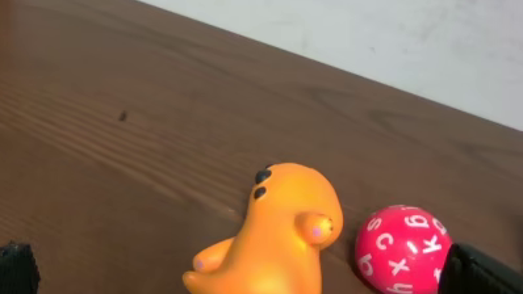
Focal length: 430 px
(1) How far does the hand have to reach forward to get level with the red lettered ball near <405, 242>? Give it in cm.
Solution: ~14.6 cm
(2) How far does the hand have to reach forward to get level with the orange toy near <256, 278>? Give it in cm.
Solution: ~9.1 cm
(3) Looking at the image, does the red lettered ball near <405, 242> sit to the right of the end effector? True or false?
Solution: true
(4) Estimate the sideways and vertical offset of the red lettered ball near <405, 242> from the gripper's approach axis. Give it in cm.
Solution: right: 11.5 cm and down: 12.7 cm
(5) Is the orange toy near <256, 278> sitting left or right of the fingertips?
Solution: right
